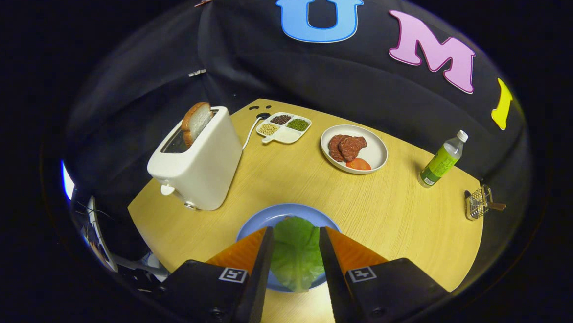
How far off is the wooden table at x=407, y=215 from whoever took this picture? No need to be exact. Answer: 294 mm
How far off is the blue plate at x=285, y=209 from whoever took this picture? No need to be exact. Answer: 310 mm
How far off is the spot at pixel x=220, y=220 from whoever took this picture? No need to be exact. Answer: 328 mm
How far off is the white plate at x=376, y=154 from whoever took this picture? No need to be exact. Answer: 443 mm
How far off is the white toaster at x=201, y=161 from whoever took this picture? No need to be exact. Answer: 264 mm
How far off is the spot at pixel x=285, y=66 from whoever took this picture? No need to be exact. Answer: 593 mm
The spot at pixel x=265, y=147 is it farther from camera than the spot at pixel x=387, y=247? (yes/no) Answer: yes
